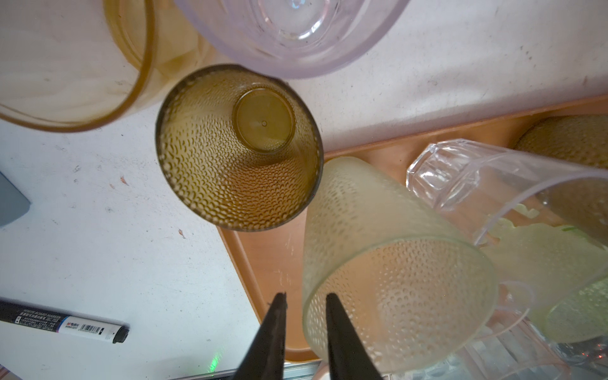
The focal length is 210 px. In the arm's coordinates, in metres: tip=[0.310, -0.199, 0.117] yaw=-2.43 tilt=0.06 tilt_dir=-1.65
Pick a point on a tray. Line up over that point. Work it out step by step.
Tray: pixel (264, 254)
Spot straight below the gripper: (303, 309)
Error right in the image ≈ -0.034 m
Error up in the image ≈ -0.063 m (measured in the arm's xy plane; from this camera angle, the point appears above the landing spot)
Image right, in the arm's axes = (cos(yaw), sin(yaw)) = (cos(-2.43), sin(-2.43)) = (-0.757, -0.653)
Image up, in the arm's axes = (-sin(yaw), cos(yaw)) = (0.653, -0.757)
Move = error right * image right + error up * image up = -0.034 * (-0.757, -0.653) + (-0.063) * (0.653, -0.757) = (-0.015, 0.070) m
Goal = tip + move = (0.310, -0.199) + (-0.015, 0.070) = (0.295, -0.129) m
Distance to move = sqrt((-0.015)^2 + 0.070^2) = 0.072 m
Already lined up (within 0.02 m)? 0.072 >= 0.02, so no
